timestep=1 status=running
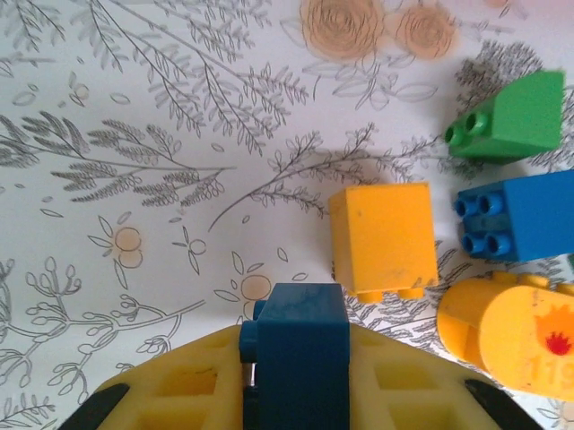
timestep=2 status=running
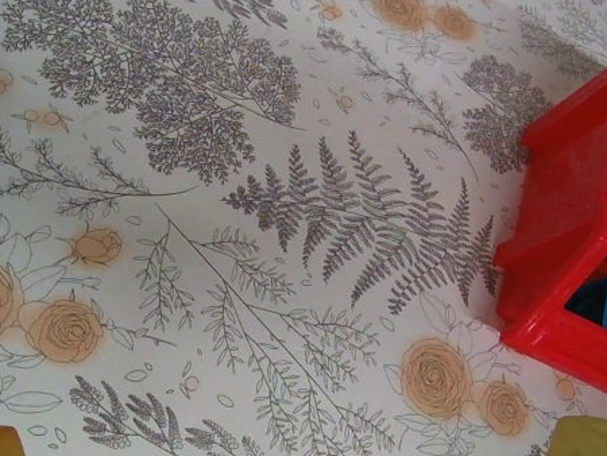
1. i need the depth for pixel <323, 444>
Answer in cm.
23.2 cm
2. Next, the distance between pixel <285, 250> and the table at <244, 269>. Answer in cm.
2.4 cm
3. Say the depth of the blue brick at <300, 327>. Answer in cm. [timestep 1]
7.4 cm
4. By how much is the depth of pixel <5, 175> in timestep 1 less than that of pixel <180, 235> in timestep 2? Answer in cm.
10.0 cm
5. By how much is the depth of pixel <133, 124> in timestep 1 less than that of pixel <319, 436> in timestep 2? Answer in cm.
8.1 cm
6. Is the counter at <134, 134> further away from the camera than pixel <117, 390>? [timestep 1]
Yes
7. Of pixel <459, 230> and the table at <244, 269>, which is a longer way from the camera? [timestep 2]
Pixel <459, 230>
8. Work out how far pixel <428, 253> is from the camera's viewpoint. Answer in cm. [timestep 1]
12.6 cm
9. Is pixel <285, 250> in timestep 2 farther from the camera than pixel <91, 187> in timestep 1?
Yes
